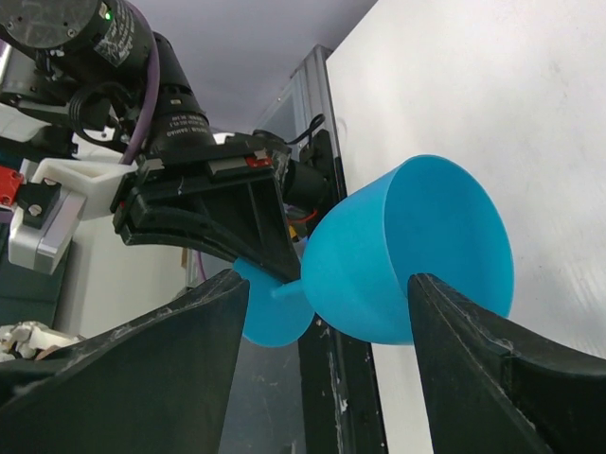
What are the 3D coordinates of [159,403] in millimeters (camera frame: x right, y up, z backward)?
(-26, -32, -76)

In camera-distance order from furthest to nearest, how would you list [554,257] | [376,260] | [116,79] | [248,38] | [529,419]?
[248,38] → [554,257] → [116,79] → [376,260] → [529,419]

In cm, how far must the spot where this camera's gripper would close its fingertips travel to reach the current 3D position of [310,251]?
6.2

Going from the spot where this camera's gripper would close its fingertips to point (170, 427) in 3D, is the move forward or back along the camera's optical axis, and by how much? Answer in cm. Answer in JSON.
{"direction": "back", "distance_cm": 6.9}

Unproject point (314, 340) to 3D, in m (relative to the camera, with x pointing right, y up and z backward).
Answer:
(0.017, -0.150, -0.538)

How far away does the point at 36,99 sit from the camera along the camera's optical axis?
11.70 inches

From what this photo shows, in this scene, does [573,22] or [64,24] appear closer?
[64,24]

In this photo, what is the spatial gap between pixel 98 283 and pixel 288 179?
2.14 meters

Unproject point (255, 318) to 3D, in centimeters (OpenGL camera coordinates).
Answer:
(-3.2, -6.3, -28.6)

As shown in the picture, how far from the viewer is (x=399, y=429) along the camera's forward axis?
39.9 cm

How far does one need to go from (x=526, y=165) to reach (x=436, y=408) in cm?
30.4

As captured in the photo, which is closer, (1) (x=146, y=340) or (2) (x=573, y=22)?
(1) (x=146, y=340)

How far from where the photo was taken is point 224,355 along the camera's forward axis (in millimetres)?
119

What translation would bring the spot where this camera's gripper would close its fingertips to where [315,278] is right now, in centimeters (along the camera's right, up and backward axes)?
(-0.2, -0.8, -5.3)

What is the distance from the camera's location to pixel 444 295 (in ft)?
0.35

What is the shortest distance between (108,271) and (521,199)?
2434mm

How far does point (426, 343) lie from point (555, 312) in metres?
0.24

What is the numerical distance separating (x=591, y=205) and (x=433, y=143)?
0.18 meters

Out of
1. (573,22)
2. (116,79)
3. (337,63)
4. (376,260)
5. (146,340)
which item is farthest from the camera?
(337,63)

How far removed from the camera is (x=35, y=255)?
0.23 m

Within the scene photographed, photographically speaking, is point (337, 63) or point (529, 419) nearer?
point (529, 419)

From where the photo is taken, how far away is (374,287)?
0.548 ft

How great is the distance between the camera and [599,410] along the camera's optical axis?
4.7 centimetres

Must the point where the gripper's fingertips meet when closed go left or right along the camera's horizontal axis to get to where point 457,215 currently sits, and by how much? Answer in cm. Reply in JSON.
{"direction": "right", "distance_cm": 6.9}

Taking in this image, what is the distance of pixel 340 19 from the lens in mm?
683

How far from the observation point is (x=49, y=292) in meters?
2.22

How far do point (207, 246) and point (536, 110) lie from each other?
0.30m
